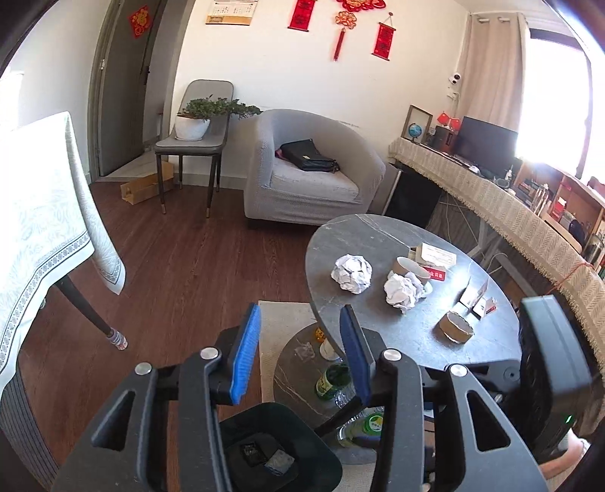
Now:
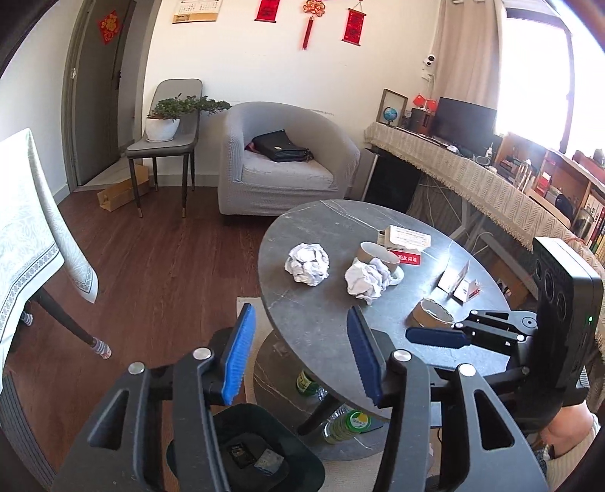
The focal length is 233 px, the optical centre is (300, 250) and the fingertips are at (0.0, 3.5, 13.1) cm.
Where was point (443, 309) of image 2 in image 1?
[465, 321]
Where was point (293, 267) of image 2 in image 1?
[342, 276]
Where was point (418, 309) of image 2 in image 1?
[444, 320]
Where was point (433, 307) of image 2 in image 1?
[457, 320]
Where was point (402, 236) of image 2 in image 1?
[432, 253]
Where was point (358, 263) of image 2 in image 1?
[396, 276]
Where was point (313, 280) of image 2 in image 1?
[358, 289]
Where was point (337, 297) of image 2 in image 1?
[376, 305]
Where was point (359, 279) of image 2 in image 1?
[397, 290]
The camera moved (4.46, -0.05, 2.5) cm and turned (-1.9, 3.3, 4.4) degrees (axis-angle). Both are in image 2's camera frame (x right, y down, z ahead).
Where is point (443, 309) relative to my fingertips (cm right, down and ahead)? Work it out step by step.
Same point in image 1: (465, 321)
Lens distortion: too large to triangulate
Estimated depth ≈ 26.0 cm
Right of the camera ≈ 19.0 cm
Down from the camera ≈ 7.7 cm
Offset = (right, down, depth) − fingertips = (19.0, 7.7, 26.0) − (0.0, 3.5, 13.1) = (19.0, 4.2, 12.9) cm
Between the fingers? no
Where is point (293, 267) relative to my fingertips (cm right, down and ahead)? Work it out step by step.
Same point in image 1: (342, 276)
Lens distortion: small
Without the rotation = (342, 276) rotated by (1.9, -3.3, -4.4) degrees = (330, 265)
Disparity in x = 330 − 293 = 37 px
Pixels from centre = 330 − 300 = 30 px
Depth = (focal length × move right − pixels from centre × move ahead) ÷ disparity = (233 × 4.46 − 30 × 2.5) ÷ 37 = (1039.18 − 75) ÷ 37 = 964.18 ÷ 37 = 26.1 cm
Right of the camera = (x − centre x) × depth ÷ focal length = (293 − 300) × 26.1 ÷ 233 = -0.8 cm
Down from the camera = (y − centre y) × depth ÷ focal length = (267 − 250) × 26.1 ÷ 233 = 1.9 cm
Offset = (right, down, depth) − fingertips = (-0.8, 1.9, 26.1) − (0.0, 3.5, 13.1) = (-0.8, -1.6, 13.0) cm
Between the fingers? no
